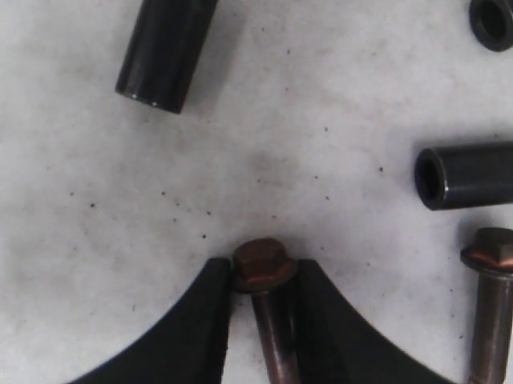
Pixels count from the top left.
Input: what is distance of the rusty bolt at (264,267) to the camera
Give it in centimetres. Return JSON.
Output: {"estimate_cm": 10.6}
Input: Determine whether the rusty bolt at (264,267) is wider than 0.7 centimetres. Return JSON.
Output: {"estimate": true}
